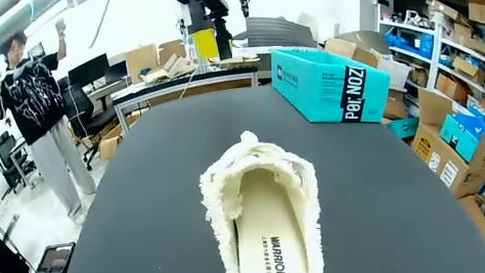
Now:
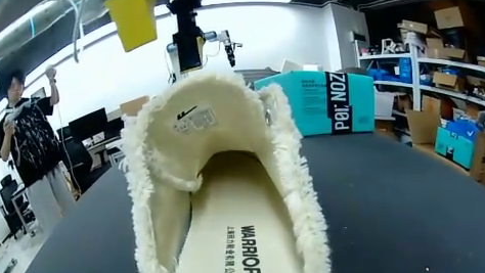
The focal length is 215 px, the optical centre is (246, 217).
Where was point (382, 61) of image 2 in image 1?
[403, 30]
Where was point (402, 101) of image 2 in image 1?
[417, 73]
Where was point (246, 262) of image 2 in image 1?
[277, 267]
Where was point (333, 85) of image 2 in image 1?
[350, 79]
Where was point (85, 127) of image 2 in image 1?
[85, 74]
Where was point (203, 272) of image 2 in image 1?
out of view
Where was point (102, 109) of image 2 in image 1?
[104, 55]
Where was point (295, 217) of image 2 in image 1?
[307, 257]
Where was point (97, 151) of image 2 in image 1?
[99, 97]
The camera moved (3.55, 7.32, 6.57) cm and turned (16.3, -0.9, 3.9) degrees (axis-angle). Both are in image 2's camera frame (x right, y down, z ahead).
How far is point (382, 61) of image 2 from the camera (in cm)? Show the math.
Same point in image 1: (403, 30)
Lens distortion: too large to triangulate
Estimated depth ≈ 222.2 cm
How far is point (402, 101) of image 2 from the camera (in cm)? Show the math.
Same point in image 1: (417, 73)
Lens distortion: too large to triangulate
Estimated depth ≈ 199.5 cm
